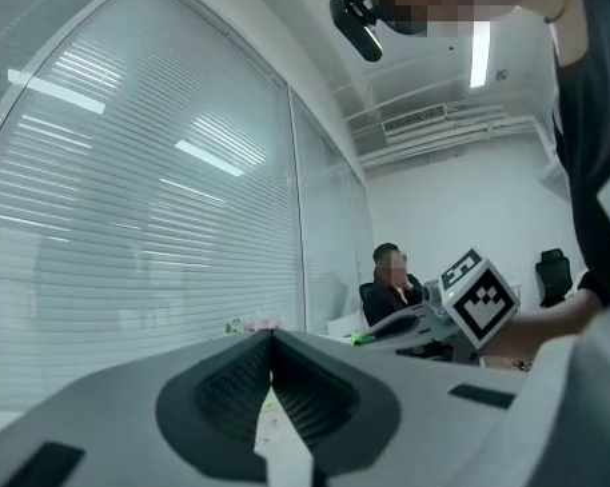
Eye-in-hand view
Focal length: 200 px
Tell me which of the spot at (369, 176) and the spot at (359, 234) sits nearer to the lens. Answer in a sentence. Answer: Comparing how far the spot at (369, 176) and the spot at (359, 234) are from the camera, the nearer is the spot at (359, 234).
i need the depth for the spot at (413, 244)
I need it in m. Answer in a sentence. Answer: Looking through the camera, the spot at (413, 244) is about 2.8 metres away.
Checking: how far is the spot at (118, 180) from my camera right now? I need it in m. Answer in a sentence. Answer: The spot at (118, 180) has a depth from the camera of 0.3 metres.
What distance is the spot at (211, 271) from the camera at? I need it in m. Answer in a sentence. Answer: The photo places the spot at (211, 271) at a depth of 0.5 metres.
